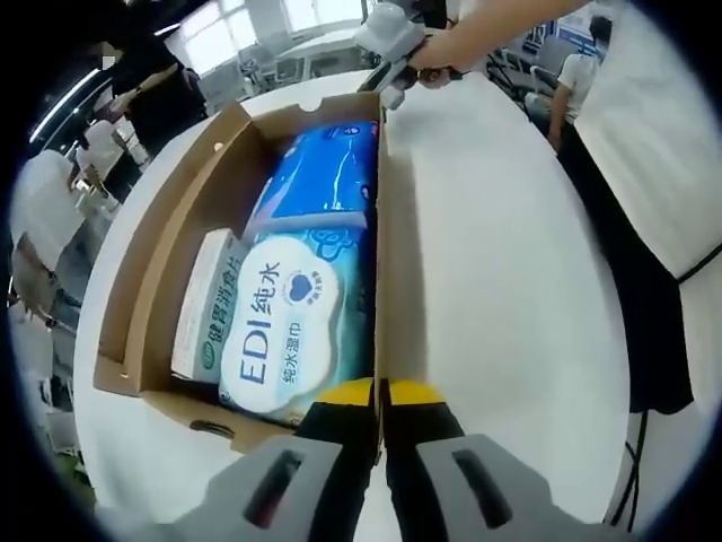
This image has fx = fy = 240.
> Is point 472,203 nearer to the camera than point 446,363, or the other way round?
Point 446,363
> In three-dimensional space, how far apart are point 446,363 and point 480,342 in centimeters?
Around 3.1 centimetres
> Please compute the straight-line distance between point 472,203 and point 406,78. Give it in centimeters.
Around 19.1 centimetres
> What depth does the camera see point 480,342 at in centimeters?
Around 16.7 centimetres
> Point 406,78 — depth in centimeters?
Around 23.0 centimetres
